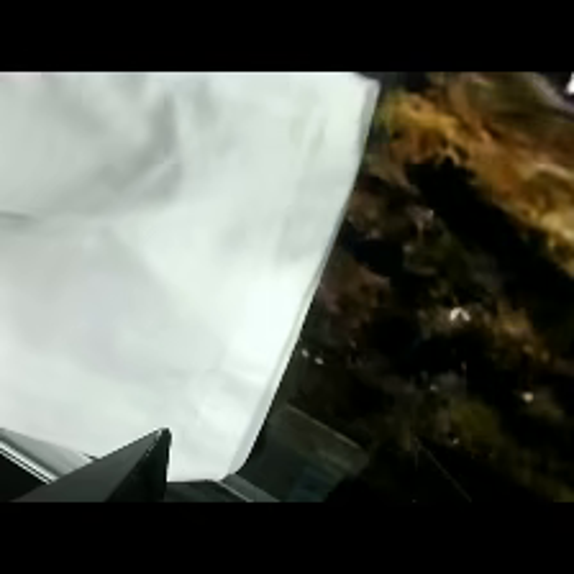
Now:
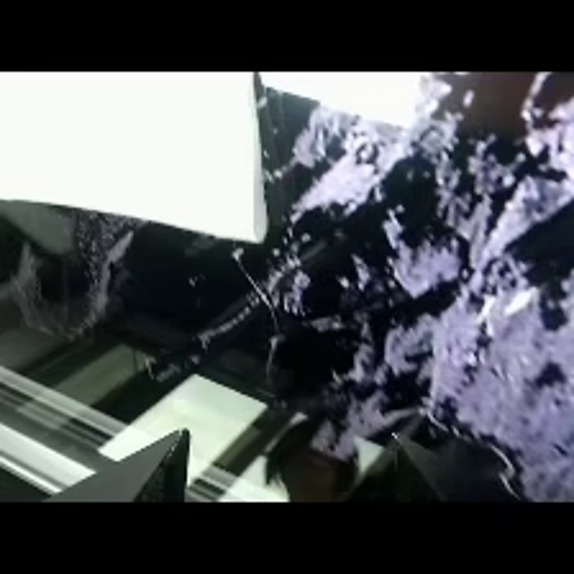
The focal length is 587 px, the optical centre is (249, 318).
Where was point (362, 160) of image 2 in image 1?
out of view
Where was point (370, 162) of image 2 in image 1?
out of view
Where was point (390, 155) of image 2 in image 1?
out of view
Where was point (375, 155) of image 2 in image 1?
out of view
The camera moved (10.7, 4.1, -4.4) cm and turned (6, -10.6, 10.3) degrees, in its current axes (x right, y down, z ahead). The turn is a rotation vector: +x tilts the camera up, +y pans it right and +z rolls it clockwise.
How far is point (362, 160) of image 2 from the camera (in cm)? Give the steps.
Match in image 1: out of view, so can't triangulate
Depth ~ 22.2 cm
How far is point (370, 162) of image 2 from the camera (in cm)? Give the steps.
Match in image 1: out of view, so can't triangulate
Depth ~ 22.1 cm
